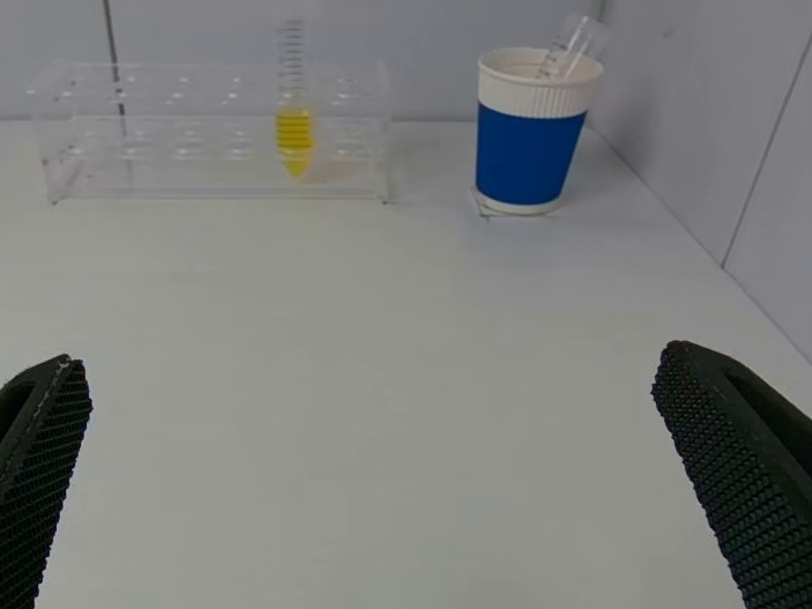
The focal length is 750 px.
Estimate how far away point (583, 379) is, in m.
0.365
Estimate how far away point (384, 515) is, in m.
0.294
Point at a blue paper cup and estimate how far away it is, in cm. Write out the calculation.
Position in the image: (531, 109)
Edge pixels: (535, 213), (541, 48)
Size in pixels = √((541 - 535)² + (213 - 48)²) = 165 px
True size ≈ 10.9 cm
Depth = focal length × true size / size in pixels = 750 × 10.9 / 165 = 49.5 cm
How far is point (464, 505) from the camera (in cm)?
29.9
